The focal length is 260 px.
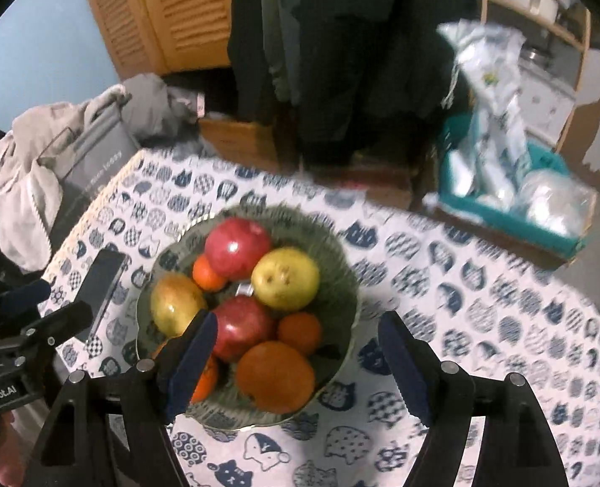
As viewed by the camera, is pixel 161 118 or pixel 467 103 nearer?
pixel 467 103

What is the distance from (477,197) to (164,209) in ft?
1.85

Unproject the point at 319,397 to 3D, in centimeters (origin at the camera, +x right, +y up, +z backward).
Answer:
(1.9, -14.4, -21.2)

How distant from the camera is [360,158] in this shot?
29.77 inches

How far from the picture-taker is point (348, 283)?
0.762 feet

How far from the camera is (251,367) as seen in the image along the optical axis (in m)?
0.17

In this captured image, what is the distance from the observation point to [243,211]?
333 millimetres

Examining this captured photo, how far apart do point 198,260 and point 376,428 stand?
0.26 metres

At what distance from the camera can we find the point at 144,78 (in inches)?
23.07

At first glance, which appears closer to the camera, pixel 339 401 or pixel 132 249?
pixel 339 401

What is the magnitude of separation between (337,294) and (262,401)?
0.12 m

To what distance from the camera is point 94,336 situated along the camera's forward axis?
270 mm

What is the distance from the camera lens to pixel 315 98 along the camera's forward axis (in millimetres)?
420

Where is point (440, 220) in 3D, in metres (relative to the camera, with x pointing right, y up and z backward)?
(0.248, 0.041, -0.410)

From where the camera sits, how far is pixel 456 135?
44.8 cm

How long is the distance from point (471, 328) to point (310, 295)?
0.611 ft

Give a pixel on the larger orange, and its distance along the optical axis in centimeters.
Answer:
(275,376), 16.9 centimeters

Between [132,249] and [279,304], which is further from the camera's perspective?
[132,249]
